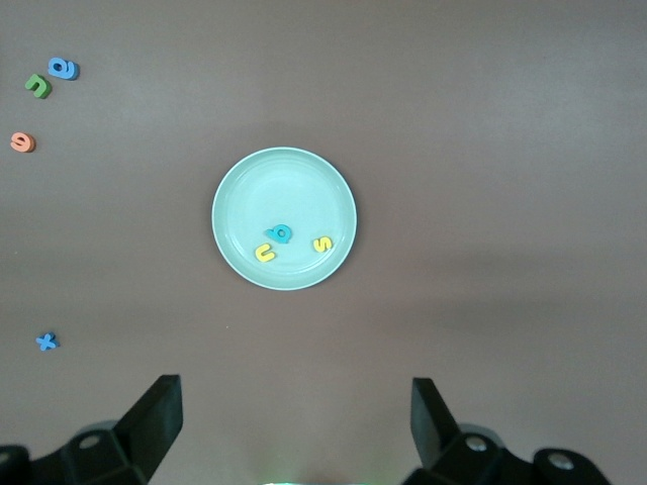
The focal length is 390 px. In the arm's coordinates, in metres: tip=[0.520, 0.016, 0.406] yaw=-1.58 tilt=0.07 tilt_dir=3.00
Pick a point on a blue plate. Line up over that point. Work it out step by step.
Blue plate: at (279, 187)
Going straight down, the gripper lands at: (317, 235)
Gap right in the image ≈ -0.053 m
Gap up in the image ≈ 0.069 m
Image right, in the arm's axes = (cos(yaw), sin(yaw)) = (cos(-1.58), sin(-1.58)) = (-0.009, -1.000)
Image up, in the arm's axes = (-sin(yaw), cos(yaw)) = (1.000, -0.009)
Move = gap right × image right + gap up × image up = -0.053 × (-0.009, -1.000) + 0.069 × (1.000, -0.009) = (0.069, 0.052) m
Goal = tip + move = (0.520, 0.016) + (0.069, 0.052) = (0.589, 0.068) m
Distance to move = √(0.069² + 0.052²) = 0.086 m
Lined up to begin with (within 0.02 m)? 0.086 ≥ 0.02, so no
